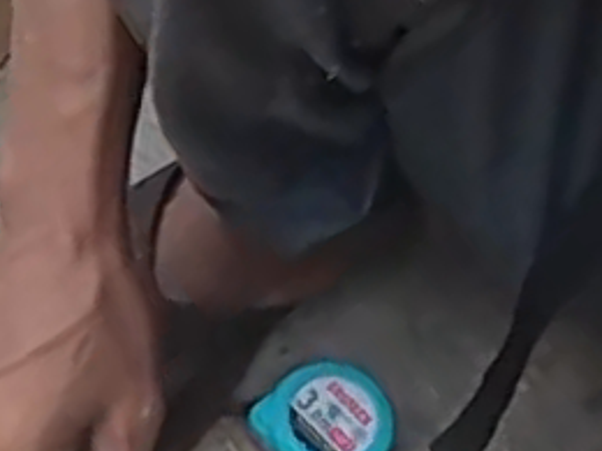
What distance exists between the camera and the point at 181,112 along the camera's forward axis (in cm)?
40.9

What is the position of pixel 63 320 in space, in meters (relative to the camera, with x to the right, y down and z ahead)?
(-0.083, 0.033, 0.444)

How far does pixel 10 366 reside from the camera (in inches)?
17.41

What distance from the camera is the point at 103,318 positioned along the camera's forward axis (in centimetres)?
44.7

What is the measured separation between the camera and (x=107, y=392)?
0.446 meters

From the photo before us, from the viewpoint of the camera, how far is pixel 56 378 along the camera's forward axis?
439mm

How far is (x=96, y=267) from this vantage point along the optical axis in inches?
17.68

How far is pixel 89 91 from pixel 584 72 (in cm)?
16.5

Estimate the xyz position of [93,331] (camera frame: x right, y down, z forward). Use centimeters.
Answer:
(-7.2, 3.7, 44.4)

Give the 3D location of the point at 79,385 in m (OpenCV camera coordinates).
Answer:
(-0.077, 0.055, 0.441)

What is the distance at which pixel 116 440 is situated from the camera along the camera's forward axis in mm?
453

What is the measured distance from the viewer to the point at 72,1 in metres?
0.443

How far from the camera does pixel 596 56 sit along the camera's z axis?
0.386 metres
